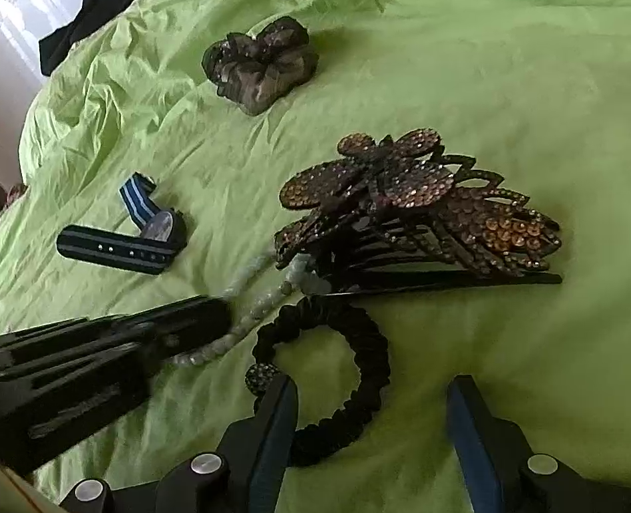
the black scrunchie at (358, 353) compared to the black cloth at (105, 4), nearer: The black scrunchie.
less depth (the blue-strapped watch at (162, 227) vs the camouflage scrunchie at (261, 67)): The blue-strapped watch.
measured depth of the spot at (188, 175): 29.9 cm.
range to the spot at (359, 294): 13.8 cm.
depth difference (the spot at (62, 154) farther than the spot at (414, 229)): 39.1 cm.
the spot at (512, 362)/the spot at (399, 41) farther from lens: The spot at (399, 41).
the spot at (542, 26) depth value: 19.6 cm.
